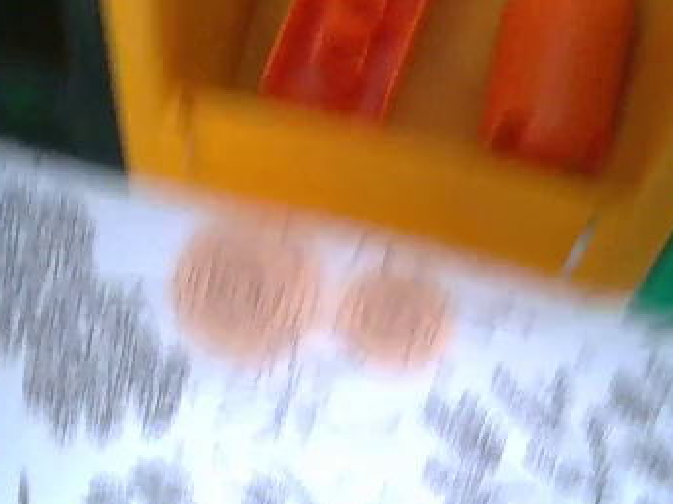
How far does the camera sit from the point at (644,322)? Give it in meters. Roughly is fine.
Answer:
0.20 meters
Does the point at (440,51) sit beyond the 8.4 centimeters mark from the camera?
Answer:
Yep
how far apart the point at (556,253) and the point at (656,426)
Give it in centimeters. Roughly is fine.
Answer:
7 centimeters
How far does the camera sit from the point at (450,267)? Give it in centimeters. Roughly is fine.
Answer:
21 centimeters
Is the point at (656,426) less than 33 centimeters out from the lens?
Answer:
Yep
